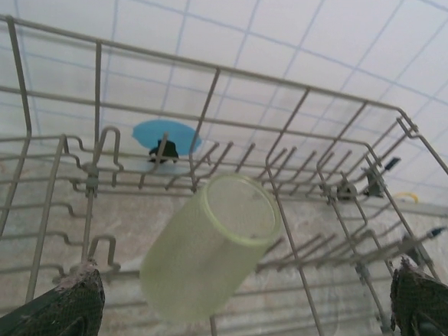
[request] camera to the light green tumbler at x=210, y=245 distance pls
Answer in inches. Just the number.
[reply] 7.1
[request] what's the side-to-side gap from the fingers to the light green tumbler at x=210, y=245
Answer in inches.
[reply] 0.9 left
